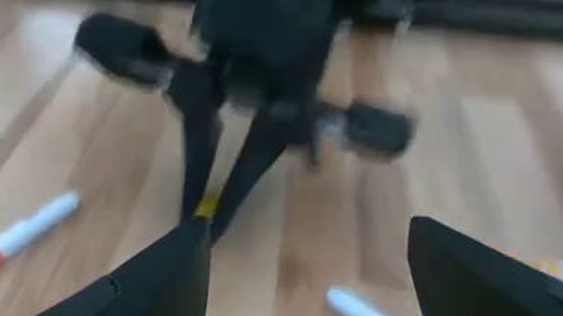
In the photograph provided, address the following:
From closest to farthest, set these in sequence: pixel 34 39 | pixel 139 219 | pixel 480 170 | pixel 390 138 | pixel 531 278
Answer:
pixel 531 278
pixel 390 138
pixel 139 219
pixel 480 170
pixel 34 39

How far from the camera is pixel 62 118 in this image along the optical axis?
0.33 m

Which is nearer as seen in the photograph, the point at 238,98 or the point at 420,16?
the point at 238,98

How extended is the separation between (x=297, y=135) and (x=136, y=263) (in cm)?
17.1

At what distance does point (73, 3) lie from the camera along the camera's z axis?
0.44 meters

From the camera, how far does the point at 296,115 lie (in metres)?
0.24

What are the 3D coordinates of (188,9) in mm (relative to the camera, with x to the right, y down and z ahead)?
(-89, -141, 451)

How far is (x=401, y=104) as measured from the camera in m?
0.37

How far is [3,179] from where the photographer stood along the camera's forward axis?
0.28 m

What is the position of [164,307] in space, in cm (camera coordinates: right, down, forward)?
(-1.8, 2.3, 7.3)

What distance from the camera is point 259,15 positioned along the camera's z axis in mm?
204

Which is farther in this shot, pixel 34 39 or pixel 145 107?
pixel 34 39

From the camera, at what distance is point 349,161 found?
31.9 cm

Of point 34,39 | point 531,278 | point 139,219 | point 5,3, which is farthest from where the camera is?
point 5,3

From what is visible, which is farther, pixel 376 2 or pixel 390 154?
pixel 376 2

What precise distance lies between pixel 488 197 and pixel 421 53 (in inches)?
6.68

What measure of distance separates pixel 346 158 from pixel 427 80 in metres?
0.13

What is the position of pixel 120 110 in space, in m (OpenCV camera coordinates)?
(-0.115, -0.034, 0.339)

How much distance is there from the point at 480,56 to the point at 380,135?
0.25 m

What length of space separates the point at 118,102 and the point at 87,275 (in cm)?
14.5

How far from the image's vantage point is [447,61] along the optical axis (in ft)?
1.38

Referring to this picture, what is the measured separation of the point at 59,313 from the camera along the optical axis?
63 mm

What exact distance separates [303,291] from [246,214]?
58 mm
